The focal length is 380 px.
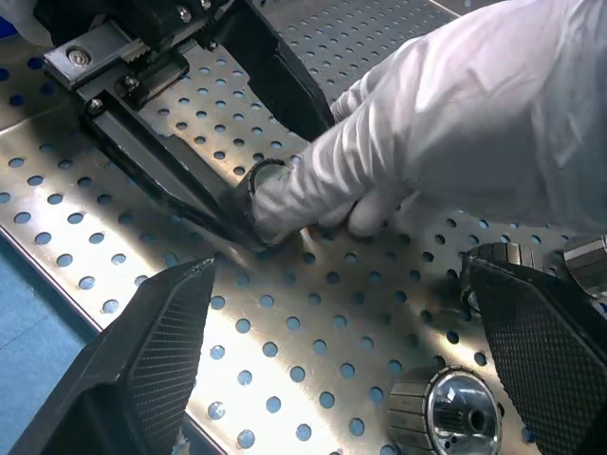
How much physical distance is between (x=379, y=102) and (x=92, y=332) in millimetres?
135

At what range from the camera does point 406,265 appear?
194 mm

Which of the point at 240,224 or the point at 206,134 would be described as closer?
the point at 240,224

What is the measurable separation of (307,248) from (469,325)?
0.087 metres

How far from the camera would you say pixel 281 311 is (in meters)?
0.166

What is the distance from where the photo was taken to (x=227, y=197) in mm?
146

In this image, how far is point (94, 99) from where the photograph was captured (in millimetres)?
125

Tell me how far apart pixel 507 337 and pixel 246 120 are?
0.610ft

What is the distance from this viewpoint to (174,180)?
13.7 centimetres

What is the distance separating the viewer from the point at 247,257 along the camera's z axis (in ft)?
0.579

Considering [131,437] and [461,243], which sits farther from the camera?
[461,243]

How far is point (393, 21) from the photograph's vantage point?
34.0cm

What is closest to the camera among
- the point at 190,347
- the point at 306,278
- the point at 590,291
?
the point at 190,347

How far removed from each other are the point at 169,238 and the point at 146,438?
11.9 cm

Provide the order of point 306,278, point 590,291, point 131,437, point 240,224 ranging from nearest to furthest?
point 131,437, point 240,224, point 306,278, point 590,291

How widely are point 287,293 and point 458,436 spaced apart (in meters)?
0.085

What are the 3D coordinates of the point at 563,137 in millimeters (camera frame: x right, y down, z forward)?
(64, -22, 91)

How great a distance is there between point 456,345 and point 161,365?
5.87 inches

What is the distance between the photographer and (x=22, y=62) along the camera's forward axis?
17.3cm

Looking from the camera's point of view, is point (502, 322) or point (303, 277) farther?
point (303, 277)

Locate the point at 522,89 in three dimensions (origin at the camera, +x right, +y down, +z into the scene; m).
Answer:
(0.056, -0.035, 0.094)

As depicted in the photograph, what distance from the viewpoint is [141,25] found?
5.04 inches

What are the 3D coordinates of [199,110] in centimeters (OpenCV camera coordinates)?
(-6.0, -7.1, 22.3)
